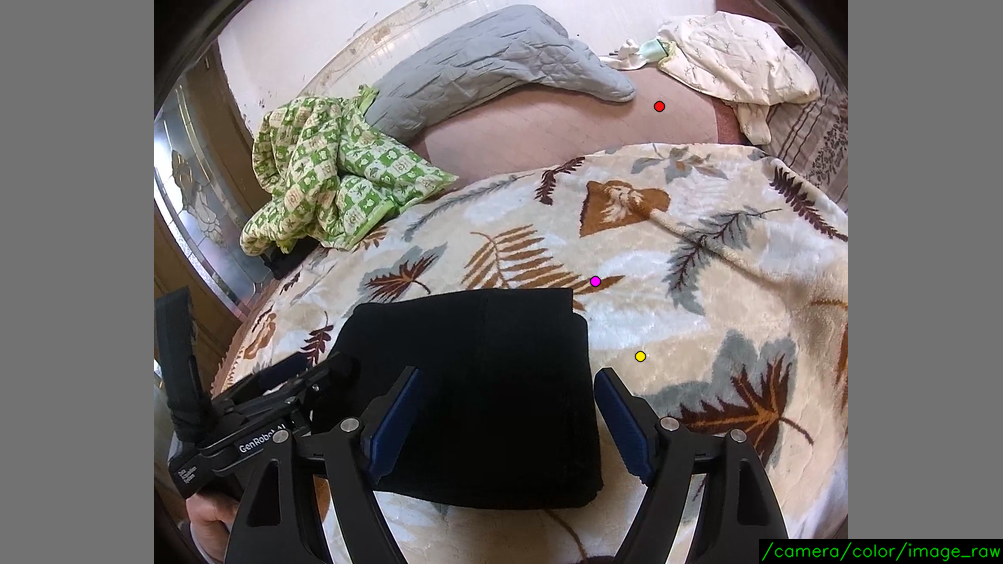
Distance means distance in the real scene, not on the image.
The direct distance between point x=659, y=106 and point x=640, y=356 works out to 478 mm.
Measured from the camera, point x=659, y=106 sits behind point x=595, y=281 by 111 mm.
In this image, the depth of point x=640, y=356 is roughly 169 mm.
